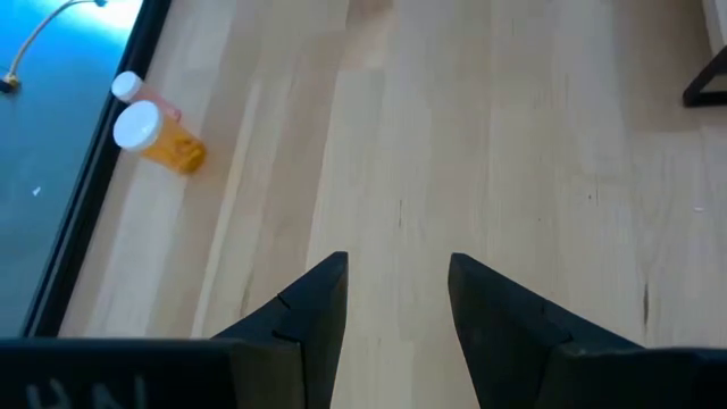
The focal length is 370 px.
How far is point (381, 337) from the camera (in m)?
0.27
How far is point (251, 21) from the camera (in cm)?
40.7
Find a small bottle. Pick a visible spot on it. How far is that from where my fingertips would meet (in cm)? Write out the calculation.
Where the fingertips would meet: pixel (400, 272), depth ≈ 11.0 cm
Small bottle: pixel (150, 134), depth ≈ 30.2 cm
Ahead = object depth - fingertip depth = 30.2 - 11.0 = 19.2 cm
Right of the fingertips ≈ -18.9 cm
Down from the fingertips ≈ -8.0 cm
Distance = √(ahead² + right² + down²) = √(19.2² + (-18.9)² + (-8.0)²) = 28.1 cm
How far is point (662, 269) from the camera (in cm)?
23.5
